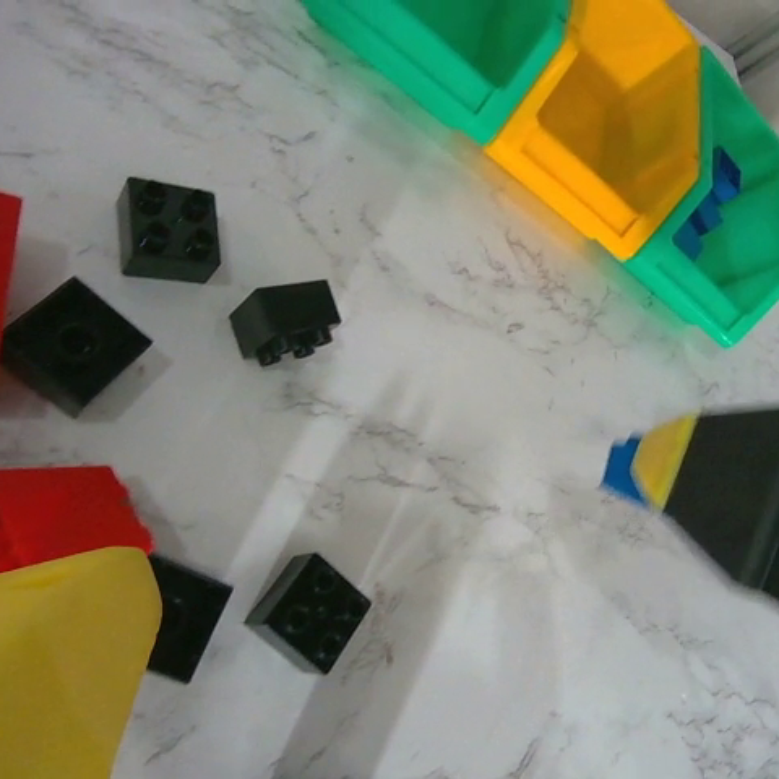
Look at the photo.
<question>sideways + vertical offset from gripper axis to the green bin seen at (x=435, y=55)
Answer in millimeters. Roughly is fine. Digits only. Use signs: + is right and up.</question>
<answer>[-23, 61]</answer>
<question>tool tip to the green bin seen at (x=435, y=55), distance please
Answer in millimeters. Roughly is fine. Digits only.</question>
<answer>304</answer>
